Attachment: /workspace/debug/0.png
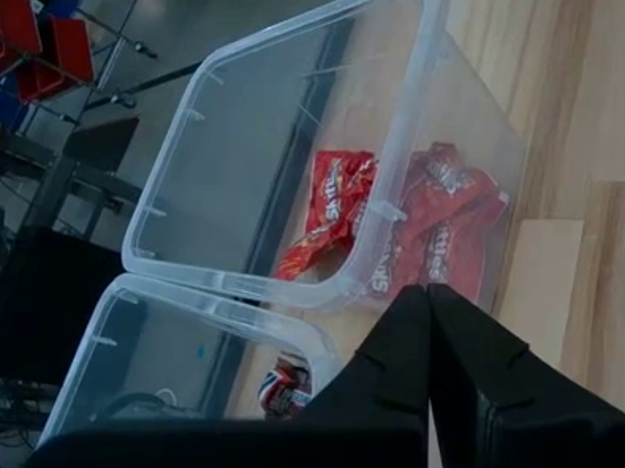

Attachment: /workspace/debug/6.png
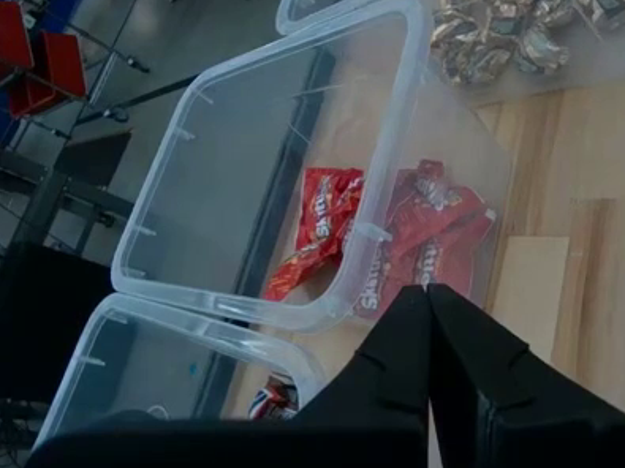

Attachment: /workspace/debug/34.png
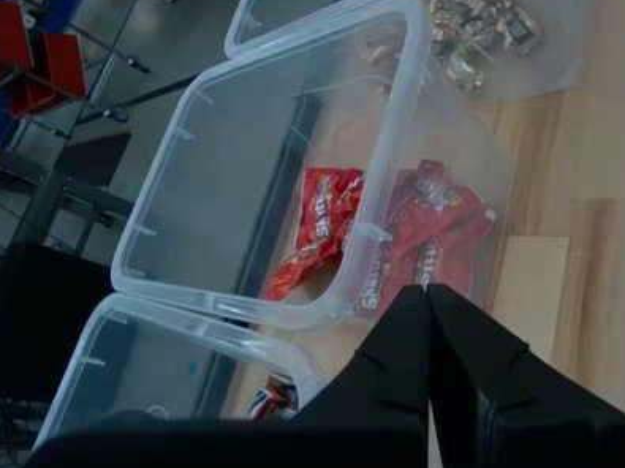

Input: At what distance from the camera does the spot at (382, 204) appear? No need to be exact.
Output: 233 millimetres.
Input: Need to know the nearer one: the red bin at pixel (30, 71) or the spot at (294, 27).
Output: The spot at (294, 27).
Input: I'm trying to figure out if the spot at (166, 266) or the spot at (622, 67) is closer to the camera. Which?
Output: The spot at (622, 67).
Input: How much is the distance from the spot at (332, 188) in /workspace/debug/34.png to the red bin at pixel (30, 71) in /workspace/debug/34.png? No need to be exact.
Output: 3636 millimetres.
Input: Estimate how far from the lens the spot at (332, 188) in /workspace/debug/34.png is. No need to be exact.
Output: 455 millimetres.
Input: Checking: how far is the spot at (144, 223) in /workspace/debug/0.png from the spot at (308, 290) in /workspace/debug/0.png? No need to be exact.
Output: 210 millimetres.
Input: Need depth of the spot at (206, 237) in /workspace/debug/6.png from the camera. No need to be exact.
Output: 462 millimetres.
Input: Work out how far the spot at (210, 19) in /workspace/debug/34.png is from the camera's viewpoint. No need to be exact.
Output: 3375 millimetres.
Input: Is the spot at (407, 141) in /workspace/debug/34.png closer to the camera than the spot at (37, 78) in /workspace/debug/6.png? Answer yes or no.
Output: Yes.
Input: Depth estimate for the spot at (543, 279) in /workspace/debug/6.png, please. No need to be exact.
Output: 306 millimetres.
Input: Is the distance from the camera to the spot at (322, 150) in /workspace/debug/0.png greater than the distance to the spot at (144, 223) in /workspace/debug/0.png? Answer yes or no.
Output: Yes.
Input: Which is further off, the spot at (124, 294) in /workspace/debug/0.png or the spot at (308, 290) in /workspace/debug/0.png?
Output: The spot at (124, 294) in /workspace/debug/0.png.
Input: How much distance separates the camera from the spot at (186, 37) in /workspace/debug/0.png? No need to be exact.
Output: 3518 millimetres.
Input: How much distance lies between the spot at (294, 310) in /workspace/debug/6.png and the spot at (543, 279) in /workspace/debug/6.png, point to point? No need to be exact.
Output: 169 millimetres.
